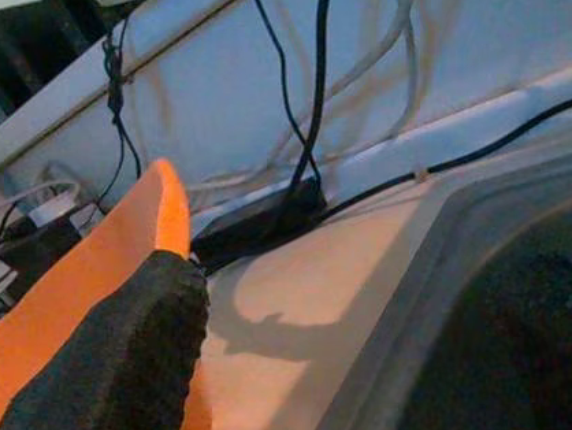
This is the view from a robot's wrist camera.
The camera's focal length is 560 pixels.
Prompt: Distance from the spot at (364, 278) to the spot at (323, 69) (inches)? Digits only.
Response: 5.7

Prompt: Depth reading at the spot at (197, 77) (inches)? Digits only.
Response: 20.5

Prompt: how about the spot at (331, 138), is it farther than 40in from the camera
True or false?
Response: false

